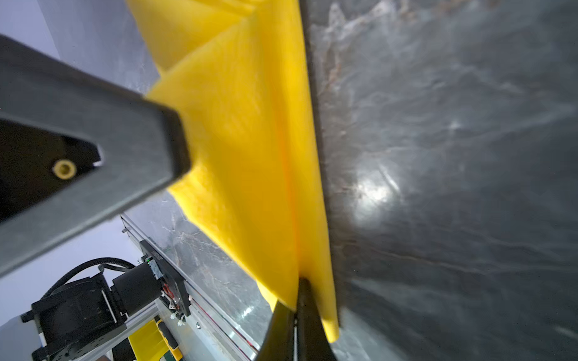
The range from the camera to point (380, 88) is 2 in.
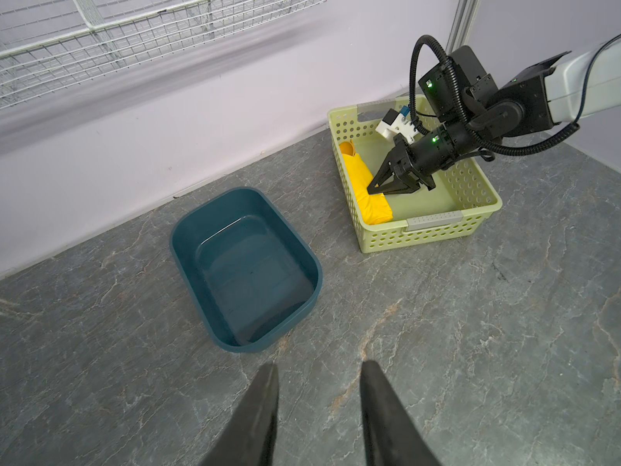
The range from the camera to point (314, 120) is 26 in.
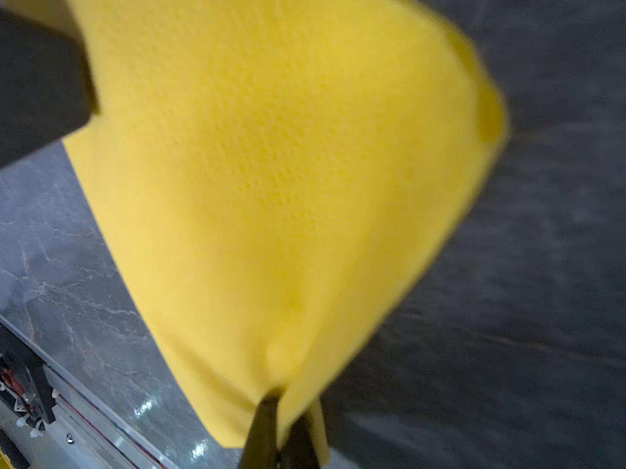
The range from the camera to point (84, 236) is 5 in.
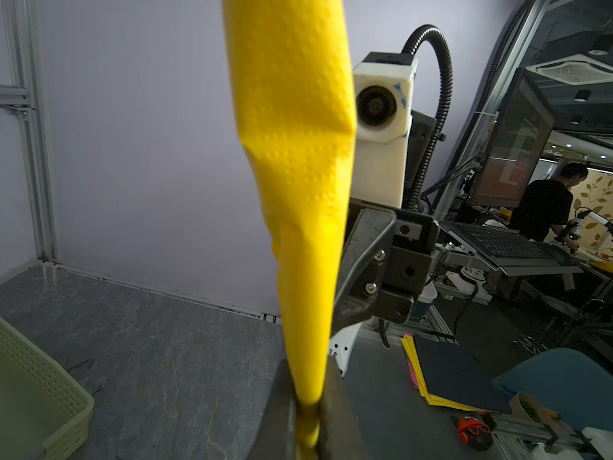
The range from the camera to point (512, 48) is 22 in.
